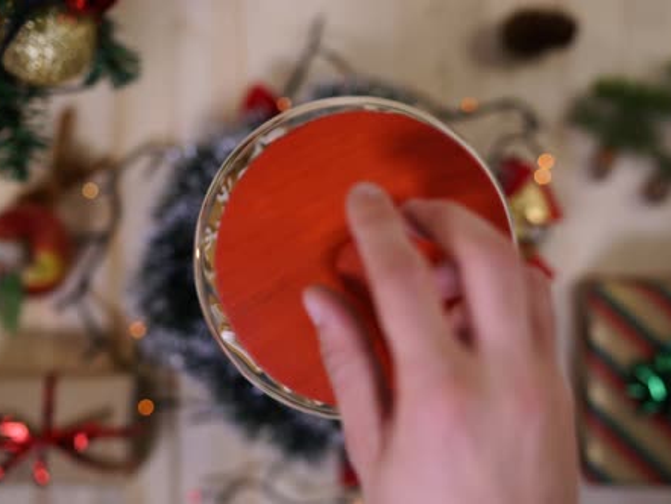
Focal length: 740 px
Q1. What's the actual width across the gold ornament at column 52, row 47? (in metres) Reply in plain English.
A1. roughly 0.060 meters

